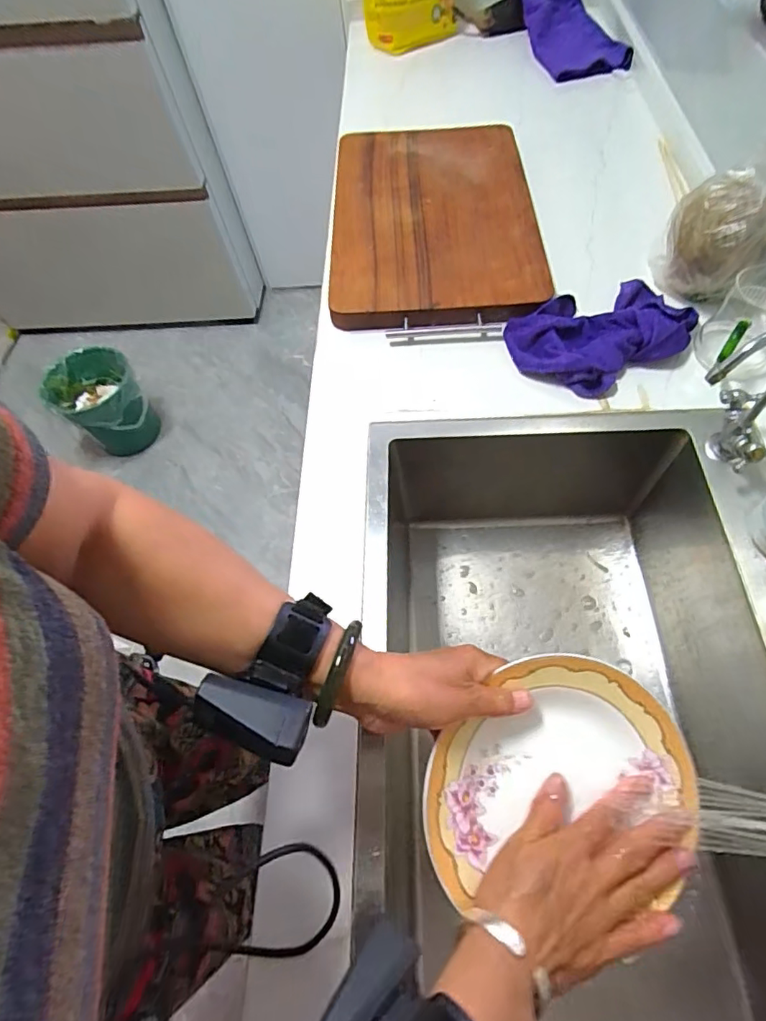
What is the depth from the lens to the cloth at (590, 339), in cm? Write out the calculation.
Edges: (539, 380), (690, 307)
True size across the view ≈ 20.9 cm
Size in pixels = √((690 − 539)² + (380 − 307)²) = 168 px
Focal length ≈ 530 px
Depth = focal length × true size ÷ size in pixels = 530 × 20.9 ÷ 168 = 65.9 cm
